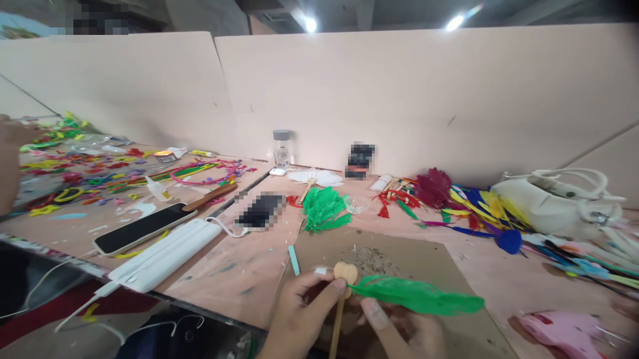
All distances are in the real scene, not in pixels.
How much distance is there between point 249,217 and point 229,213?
57mm

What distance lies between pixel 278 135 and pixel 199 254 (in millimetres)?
474

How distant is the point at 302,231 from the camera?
36.6 centimetres

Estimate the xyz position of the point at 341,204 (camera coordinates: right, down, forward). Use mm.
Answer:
(76, 89, 454)

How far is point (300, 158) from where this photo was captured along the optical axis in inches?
25.84

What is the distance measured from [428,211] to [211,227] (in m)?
0.562

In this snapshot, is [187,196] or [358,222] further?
[187,196]

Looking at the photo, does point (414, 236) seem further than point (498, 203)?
No

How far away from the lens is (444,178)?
0.523 meters

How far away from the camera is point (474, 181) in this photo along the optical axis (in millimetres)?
551

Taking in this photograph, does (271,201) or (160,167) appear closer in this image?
(271,201)

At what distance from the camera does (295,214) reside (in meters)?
0.417

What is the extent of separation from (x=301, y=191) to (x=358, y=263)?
0.296 metres

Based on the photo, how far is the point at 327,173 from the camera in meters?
0.623

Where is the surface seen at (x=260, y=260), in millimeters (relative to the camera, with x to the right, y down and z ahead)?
(-101, 196, 299)

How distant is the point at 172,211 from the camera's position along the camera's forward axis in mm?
509

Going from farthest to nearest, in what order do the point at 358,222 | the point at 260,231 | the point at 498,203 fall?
the point at 498,203, the point at 358,222, the point at 260,231

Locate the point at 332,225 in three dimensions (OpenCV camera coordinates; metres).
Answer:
(0.046, 0.144, 0.390)

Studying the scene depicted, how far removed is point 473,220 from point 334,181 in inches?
16.25

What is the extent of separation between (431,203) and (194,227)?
61.9 cm

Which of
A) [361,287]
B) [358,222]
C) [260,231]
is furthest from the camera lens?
[358,222]

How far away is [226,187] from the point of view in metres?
0.518

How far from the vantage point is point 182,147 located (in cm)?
80.6
